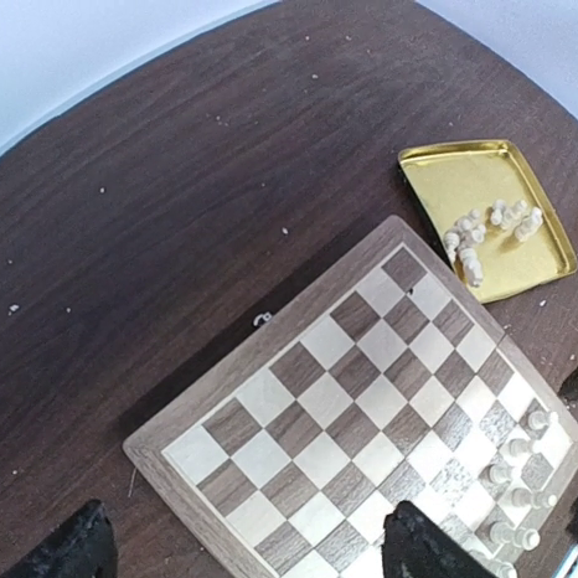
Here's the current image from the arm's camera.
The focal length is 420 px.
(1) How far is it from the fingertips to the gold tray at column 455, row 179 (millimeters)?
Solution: 420 millimetres in a straight line.
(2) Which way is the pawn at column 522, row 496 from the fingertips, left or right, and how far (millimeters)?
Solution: 213 millimetres to the right, roughly.
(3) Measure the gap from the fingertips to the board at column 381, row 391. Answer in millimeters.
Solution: Around 221 millimetres to the board at column 381, row 391.
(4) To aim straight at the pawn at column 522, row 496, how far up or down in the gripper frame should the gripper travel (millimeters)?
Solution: Go 150 millimetres down.
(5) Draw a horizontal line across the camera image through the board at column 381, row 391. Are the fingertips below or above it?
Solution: The fingertips appear below the board at column 381, row 391 in the camera image.
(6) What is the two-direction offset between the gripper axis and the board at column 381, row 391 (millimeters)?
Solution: To line the gripper up with the board at column 381, row 391 in its own frame, it should move 96 millimetres to the right and 87 millimetres down.
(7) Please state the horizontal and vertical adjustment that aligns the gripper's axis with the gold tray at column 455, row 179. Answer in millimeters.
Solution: It's 219 millimetres to the right and 52 millimetres up in the gripper's frame.
